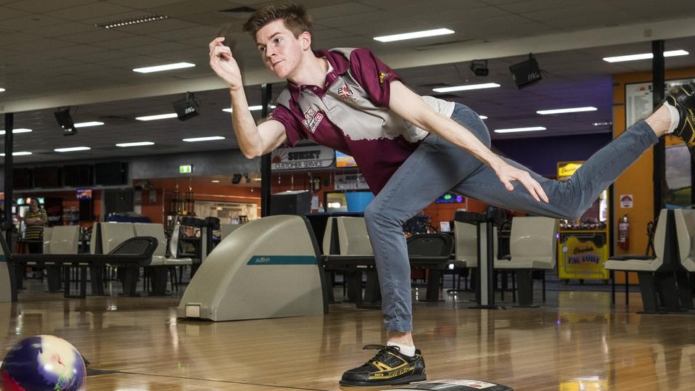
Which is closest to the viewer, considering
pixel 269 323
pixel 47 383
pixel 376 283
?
pixel 47 383

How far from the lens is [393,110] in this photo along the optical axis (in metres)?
2.72

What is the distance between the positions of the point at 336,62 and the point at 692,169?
9.80m

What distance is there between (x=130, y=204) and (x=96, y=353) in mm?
19209

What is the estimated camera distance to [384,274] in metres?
2.93

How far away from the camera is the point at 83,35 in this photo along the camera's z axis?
10.7 meters

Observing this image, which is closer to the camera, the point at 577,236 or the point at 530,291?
the point at 530,291

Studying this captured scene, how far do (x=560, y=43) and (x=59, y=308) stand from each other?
6604mm

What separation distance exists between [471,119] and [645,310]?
490 cm

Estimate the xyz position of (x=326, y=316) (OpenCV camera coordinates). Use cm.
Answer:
(-15, 86, 654)

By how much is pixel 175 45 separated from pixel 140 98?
3264 mm

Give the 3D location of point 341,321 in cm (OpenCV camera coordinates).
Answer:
(-4, 82, 602)

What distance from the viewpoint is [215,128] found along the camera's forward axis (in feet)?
58.5

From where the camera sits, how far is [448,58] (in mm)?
11685

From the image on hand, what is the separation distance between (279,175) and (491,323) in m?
14.9

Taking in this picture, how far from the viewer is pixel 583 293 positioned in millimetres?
11196

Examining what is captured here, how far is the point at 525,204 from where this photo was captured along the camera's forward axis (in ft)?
9.15

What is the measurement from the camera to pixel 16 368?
2216 millimetres

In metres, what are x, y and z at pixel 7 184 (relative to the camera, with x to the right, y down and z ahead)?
(-5.65, -0.18, 15.23)

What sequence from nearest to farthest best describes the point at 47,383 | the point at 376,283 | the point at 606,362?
the point at 47,383 < the point at 606,362 < the point at 376,283

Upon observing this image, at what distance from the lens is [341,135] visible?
291 centimetres

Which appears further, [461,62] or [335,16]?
[461,62]

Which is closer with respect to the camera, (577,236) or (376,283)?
(376,283)
